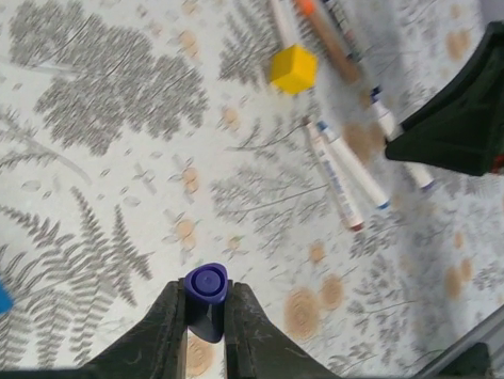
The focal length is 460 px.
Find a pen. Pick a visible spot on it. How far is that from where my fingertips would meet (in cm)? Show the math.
Where the fingertips would meet: pixel (211, 293), depth ≈ 14.9 cm
Pen: pixel (330, 169), depth ≈ 39.1 cm
Forward = object depth − fingertip depth = 39.1 − 14.9 = 24.2 cm
Right of the fingertips ≈ 9.8 cm
Down from the fingertips ≈ -7.5 cm
Straight-line distance = √(forward² + right² + down²) = √(24.2² + 9.8² + (-7.5)²) = 27.2 cm
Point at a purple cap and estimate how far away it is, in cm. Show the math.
Pixel: (208, 278)
Edges: (183, 283), (227, 283)
Apparent size = 227 − 183 = 44 px
Physical size ≈ 1.2 cm
Distance from the camera = focal length × physical size ÷ apparent size = 460 × 1.2 ÷ 44 = 12.5 cm
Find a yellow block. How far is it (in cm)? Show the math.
Pixel: (293, 75)
Edges: (288, 93), (299, 46)
Apparent size = √((299 − 288)² + (93 − 46)²) = 48 px
Physical size ≈ 3.6 cm
Distance from the camera = focal length × physical size ÷ apparent size = 460 × 3.6 ÷ 48 = 34.5 cm
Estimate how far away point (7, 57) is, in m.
0.242
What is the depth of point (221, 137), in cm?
32.9
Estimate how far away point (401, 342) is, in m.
0.452
